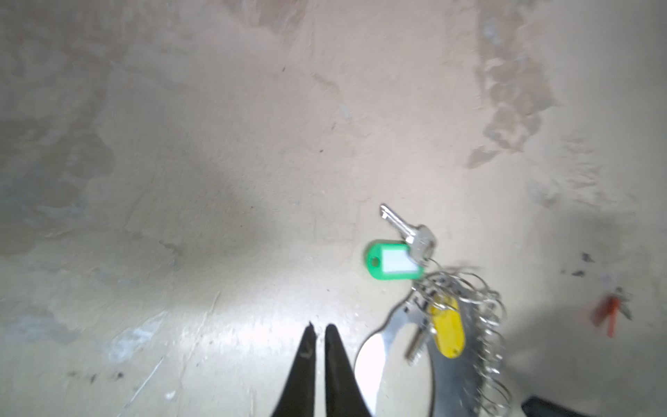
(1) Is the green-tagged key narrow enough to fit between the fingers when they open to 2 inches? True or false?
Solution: True.
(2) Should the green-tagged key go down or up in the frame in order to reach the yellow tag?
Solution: Down.
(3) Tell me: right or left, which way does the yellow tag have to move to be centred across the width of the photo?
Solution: Left.
